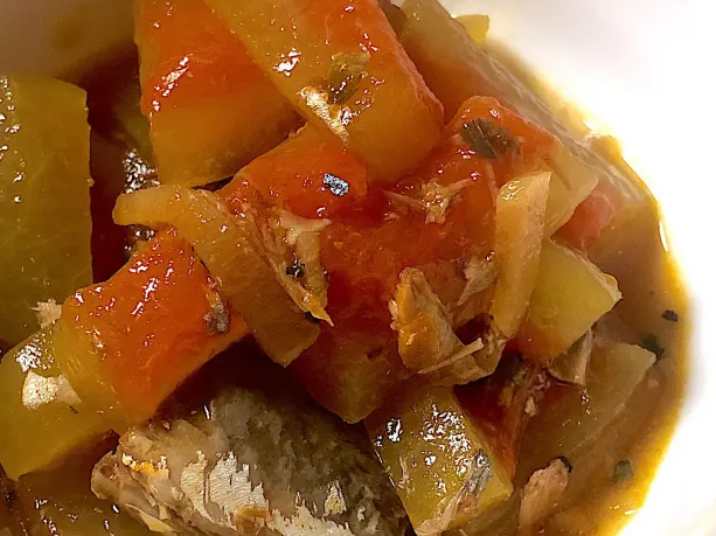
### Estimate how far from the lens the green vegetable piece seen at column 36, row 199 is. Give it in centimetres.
19.3 centimetres from the camera.

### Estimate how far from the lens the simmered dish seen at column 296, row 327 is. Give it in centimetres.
17.8 centimetres from the camera.

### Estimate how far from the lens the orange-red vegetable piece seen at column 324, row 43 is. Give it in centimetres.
18.6 centimetres from the camera.

